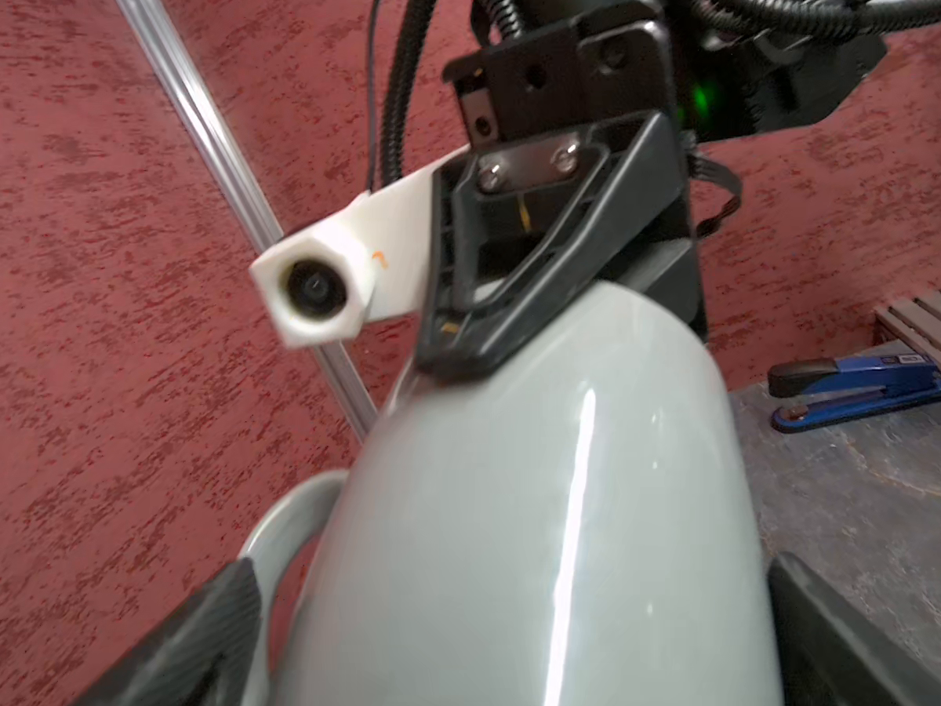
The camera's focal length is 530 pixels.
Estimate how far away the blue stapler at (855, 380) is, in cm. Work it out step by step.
Actual size ≈ 5.5 cm
Opposite edges: (852, 358), (862, 416)
Size in the image = √((862 - 852)² + (416 - 358)²) = 59 px
Depth = focal length × actual size / size in the image = 530 × 5.5 / 59 = 49.4 cm
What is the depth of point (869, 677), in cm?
6.8
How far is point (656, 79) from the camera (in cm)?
12.8
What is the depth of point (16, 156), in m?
0.501
